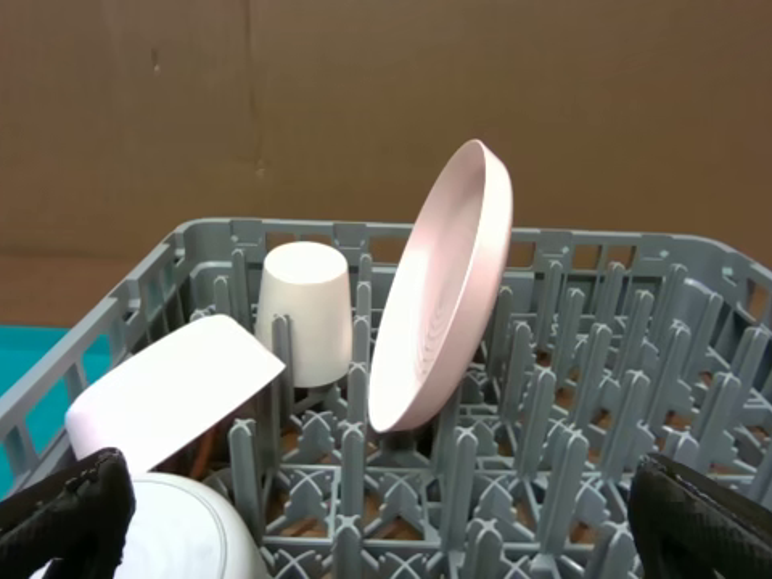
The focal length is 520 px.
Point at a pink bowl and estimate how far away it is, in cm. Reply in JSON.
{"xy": [444, 287], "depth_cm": 35.8}
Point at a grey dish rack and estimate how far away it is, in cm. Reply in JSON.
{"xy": [642, 356], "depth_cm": 41.4}
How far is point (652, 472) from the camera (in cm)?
8.8
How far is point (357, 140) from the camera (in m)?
0.569
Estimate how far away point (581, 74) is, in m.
0.528
